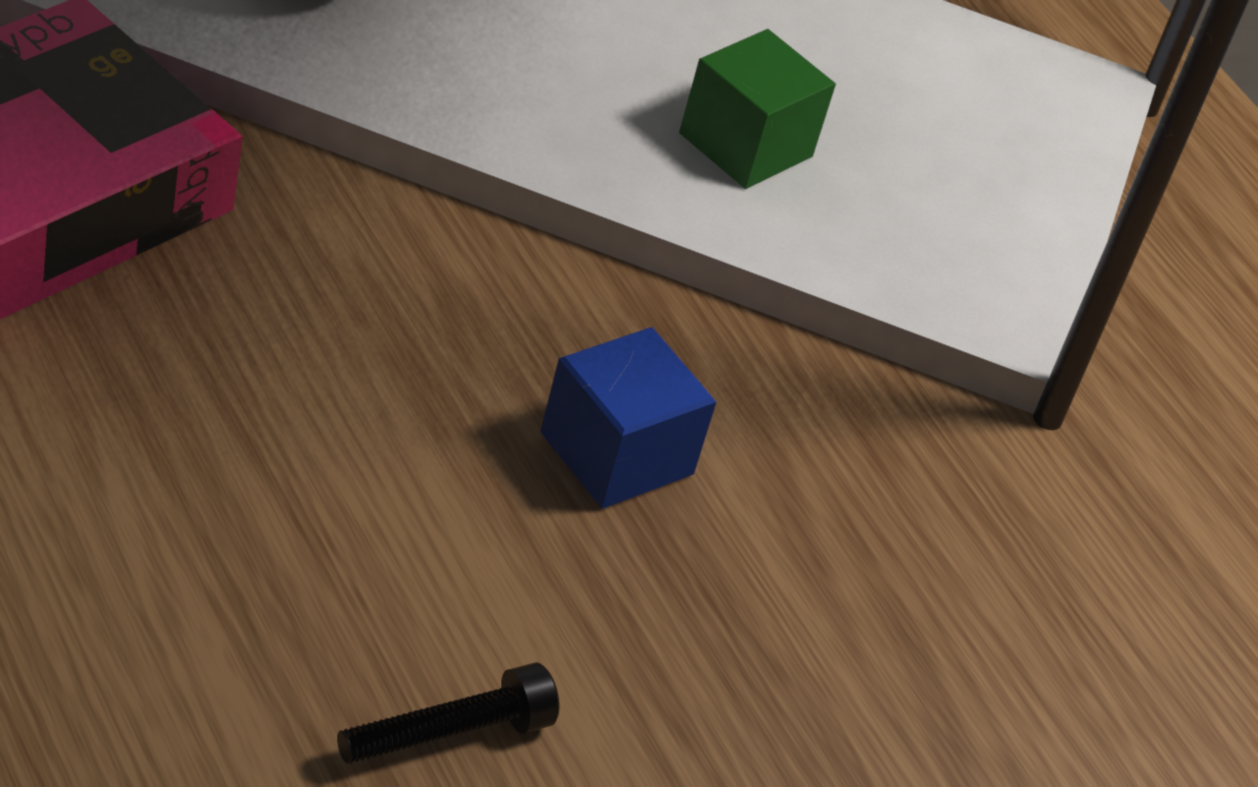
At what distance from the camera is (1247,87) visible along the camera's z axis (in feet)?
7.98

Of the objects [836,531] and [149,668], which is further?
[836,531]

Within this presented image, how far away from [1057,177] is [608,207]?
0.458 ft

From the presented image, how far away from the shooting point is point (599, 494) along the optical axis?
696mm

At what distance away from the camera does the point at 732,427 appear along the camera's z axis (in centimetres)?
72.8

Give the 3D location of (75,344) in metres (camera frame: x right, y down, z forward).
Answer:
(-0.140, -0.012, 0.702)

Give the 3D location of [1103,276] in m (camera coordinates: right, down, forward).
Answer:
(0.122, -0.030, 0.713)

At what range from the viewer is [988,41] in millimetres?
850

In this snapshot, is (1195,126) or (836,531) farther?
(1195,126)

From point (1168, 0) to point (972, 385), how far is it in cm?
182.6

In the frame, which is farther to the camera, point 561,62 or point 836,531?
point 561,62

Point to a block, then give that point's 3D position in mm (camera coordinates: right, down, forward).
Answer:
[756, 107], at (35, -78, 761)

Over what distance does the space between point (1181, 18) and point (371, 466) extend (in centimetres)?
30.0

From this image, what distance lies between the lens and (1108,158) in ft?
2.69

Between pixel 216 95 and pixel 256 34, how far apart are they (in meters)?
0.02

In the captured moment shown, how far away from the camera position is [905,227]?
780 millimetres

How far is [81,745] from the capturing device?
2.025ft

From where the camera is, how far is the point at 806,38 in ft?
2.73
